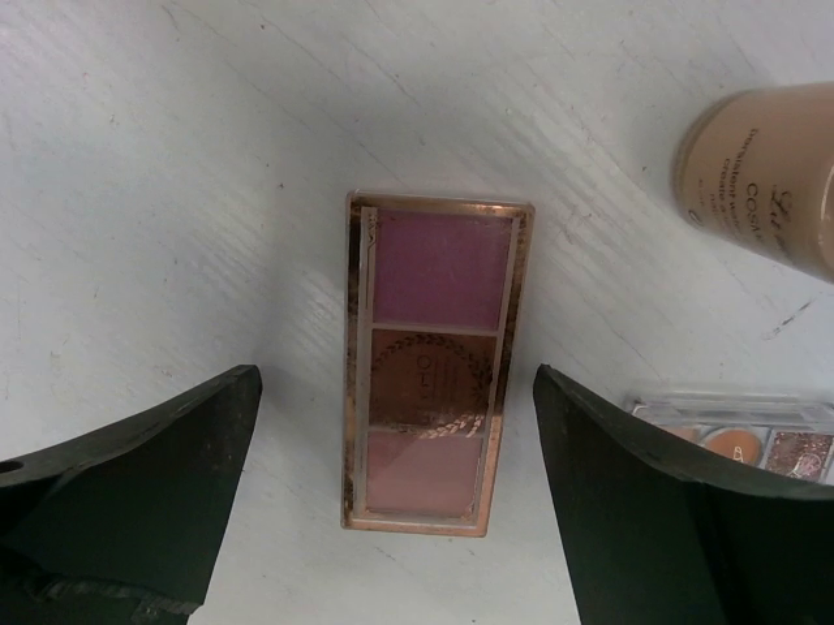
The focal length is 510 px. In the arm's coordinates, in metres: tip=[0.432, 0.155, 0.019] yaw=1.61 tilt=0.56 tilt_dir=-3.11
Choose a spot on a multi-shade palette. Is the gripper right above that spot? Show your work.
Multi-shade palette: pixel (435, 266)
Going straight down, the gripper lands at: (395, 376)
Error right in the image ~ 0.011 m
Error up in the image ~ 0.035 m
Image right, in the arm's axes = (cos(yaw), sin(yaw)) = (cos(1.61), sin(1.61)) = (-0.039, 0.999)
Image up, in the arm's axes = (-sin(yaw), cos(yaw)) = (-0.999, -0.039)
Move = error right * image right + error up * image up = 0.011 * (-0.039, 0.999) + 0.035 * (-0.999, -0.039) = (-0.035, 0.010) m
New position = tip + move = (0.432, 0.155) + (-0.035, 0.010) = (0.397, 0.165) m
Distance to move = sqrt((-0.035)**2 + 0.010**2) = 0.036 m
Lined up (within 0.02 m)? 0.036 >= 0.02, so no
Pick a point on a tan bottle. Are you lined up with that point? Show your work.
Tan bottle: pixel (753, 163)
Going straight down, the gripper lands at: (395, 376)
Error right in the image ~ 0.071 m
Error up in the image ~ 0.061 m
Image right, in the arm's axes = (cos(yaw), sin(yaw)) = (cos(1.61), sin(1.61)) = (-0.039, 0.999)
Image up, in the arm's axes = (-sin(yaw), cos(yaw)) = (-0.999, -0.039)
Move = error right * image right + error up * image up = 0.071 * (-0.039, 0.999) + 0.061 * (-0.999, -0.039) = (-0.064, 0.069) m
New position = tip + move = (0.432, 0.155) + (-0.064, 0.069) = (0.368, 0.224) m
Distance to move = sqrt((-0.064)**2 + 0.069**2) = 0.094 m
Lined up (within 0.02 m)? 0.094 >= 0.02, so no
